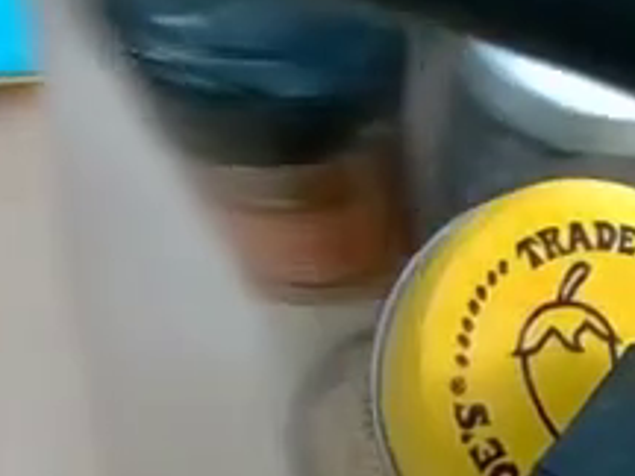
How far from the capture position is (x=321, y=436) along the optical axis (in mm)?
354

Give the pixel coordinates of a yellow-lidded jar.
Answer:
[568, 365]

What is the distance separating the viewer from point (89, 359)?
0.37m

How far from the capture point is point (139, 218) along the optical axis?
0.38 meters

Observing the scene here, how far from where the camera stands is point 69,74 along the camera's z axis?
0.40 m

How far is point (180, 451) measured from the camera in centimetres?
35.8

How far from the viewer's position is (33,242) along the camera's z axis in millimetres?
385

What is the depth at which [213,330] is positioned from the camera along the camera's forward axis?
0.37 meters

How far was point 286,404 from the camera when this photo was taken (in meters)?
0.36
